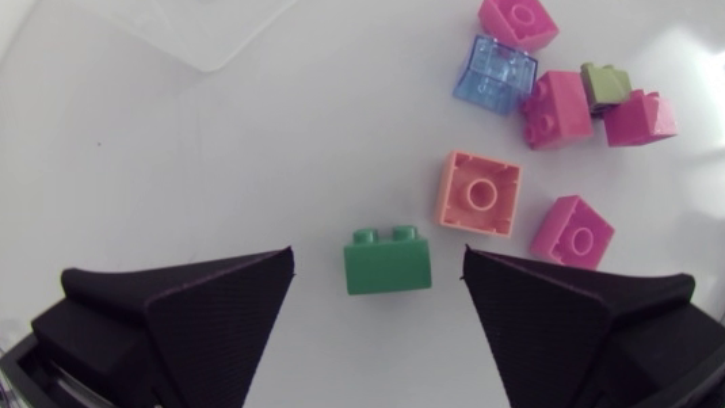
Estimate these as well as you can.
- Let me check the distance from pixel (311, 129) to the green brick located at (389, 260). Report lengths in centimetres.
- about 7.8 cm
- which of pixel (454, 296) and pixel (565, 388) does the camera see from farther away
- pixel (454, 296)
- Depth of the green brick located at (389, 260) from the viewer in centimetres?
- about 10.4 cm
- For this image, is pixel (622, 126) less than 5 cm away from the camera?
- nope
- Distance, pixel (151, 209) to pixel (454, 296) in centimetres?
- about 17.6 cm
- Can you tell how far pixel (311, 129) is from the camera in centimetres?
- about 14.6 cm
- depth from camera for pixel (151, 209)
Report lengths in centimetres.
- about 15.3 cm
